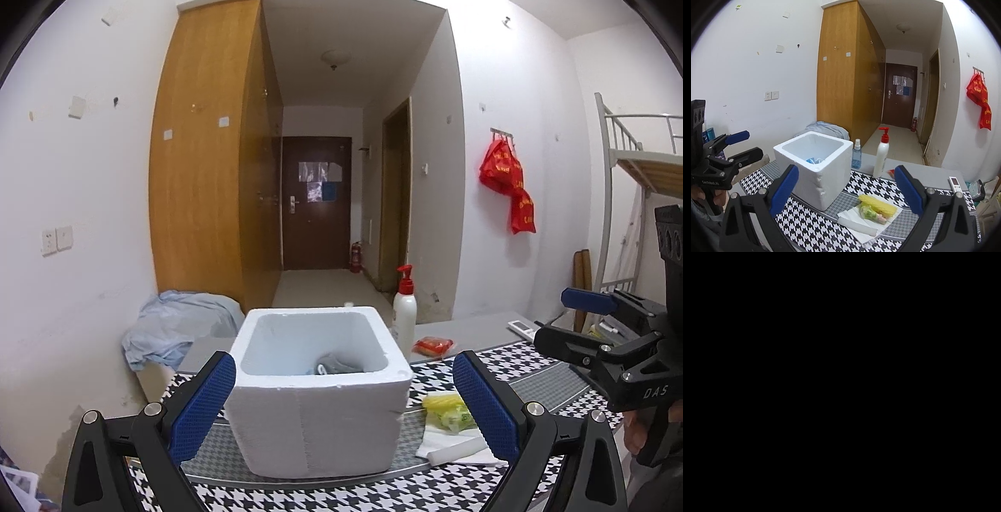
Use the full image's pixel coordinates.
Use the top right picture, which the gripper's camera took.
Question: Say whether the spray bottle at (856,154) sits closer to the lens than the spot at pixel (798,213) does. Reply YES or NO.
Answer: NO

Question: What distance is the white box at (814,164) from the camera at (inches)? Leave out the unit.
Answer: 10

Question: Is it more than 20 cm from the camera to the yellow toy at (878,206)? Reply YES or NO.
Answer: YES

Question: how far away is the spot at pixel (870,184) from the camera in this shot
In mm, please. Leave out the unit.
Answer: 400

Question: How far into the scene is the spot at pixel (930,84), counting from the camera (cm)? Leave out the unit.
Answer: 198

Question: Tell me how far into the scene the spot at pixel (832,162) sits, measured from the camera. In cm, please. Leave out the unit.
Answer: 27

